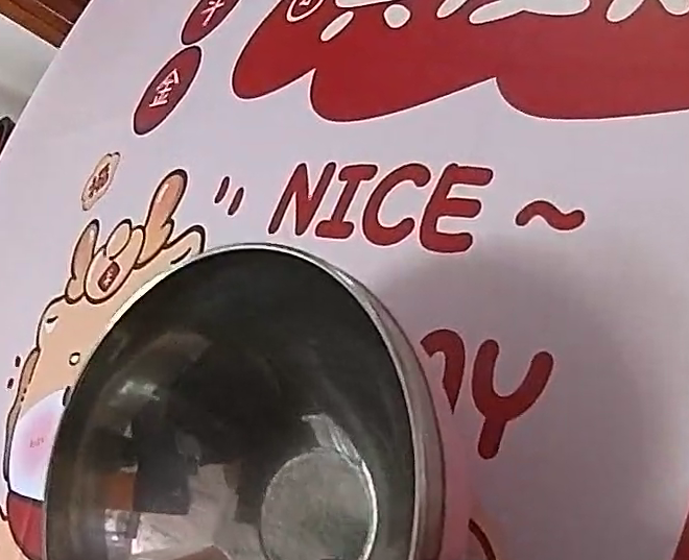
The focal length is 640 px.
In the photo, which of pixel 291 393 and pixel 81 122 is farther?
pixel 81 122

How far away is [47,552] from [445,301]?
0.457 ft

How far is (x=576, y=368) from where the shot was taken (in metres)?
0.160

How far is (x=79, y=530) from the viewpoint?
16.1cm

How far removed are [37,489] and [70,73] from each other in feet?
1.279

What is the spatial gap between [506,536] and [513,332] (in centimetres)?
5.7

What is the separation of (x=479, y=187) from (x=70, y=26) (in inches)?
51.46

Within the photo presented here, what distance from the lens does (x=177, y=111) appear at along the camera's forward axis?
352 millimetres

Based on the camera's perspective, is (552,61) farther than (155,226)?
No

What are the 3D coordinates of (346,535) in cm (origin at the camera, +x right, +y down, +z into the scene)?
(0.0, 6.5, 15.4)

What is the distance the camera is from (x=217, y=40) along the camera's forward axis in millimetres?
362

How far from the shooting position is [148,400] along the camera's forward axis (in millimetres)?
173

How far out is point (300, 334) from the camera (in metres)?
0.155

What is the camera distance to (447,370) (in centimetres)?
18.3

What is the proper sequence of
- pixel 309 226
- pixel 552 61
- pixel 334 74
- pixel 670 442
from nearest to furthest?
pixel 670 442 → pixel 552 61 → pixel 309 226 → pixel 334 74

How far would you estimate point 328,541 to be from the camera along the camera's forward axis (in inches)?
6.19

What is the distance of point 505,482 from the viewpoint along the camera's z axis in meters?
0.158

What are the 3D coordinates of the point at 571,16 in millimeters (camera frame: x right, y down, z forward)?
(79, -101, 211)

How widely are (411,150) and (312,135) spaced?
0.180 ft

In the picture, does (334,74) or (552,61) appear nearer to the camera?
(552,61)

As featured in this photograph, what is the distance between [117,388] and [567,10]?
0.200 meters

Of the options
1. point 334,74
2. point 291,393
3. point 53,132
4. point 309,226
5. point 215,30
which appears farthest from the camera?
point 53,132

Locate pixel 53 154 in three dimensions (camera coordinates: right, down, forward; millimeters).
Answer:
(-228, -107, 462)
